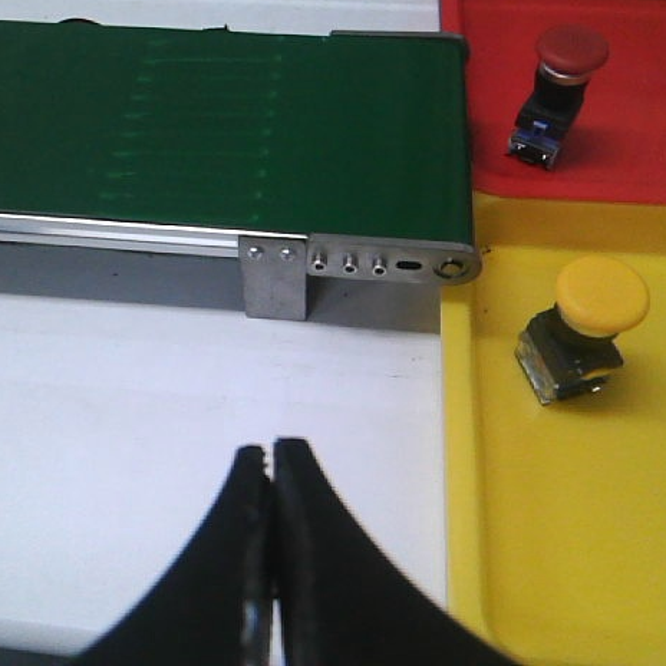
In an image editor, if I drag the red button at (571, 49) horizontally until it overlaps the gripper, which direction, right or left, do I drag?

left

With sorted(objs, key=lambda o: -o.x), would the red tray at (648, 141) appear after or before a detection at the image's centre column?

before

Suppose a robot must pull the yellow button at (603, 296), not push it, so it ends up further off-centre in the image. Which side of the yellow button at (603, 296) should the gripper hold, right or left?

right

